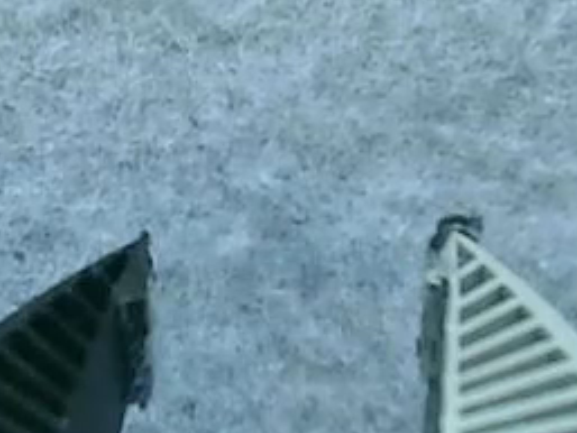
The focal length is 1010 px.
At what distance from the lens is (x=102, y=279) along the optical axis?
12.5 cm

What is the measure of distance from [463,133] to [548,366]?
0.169ft

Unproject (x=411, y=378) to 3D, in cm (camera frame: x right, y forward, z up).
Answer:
(1.7, 14.9, -2.3)

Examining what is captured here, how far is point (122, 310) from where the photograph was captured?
0.404ft

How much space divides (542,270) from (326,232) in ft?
0.10

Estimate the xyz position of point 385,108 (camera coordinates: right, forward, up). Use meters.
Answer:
(0.014, 0.153, 0.016)

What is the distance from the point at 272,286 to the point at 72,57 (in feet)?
0.15

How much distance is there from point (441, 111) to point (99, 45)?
0.174 ft

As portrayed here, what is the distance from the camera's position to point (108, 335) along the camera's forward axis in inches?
4.74

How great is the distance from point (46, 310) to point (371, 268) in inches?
2.08

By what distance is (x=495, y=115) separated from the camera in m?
0.15

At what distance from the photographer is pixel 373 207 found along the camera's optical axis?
15.2cm

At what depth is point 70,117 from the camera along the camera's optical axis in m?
0.15

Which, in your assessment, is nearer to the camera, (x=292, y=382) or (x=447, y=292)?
(x=447, y=292)

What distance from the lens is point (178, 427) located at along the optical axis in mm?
149

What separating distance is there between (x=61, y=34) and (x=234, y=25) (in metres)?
0.03

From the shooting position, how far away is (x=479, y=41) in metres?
0.15

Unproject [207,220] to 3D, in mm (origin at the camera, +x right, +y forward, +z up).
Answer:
(-12, 152, -1)

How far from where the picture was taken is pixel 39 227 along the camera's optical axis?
153 mm
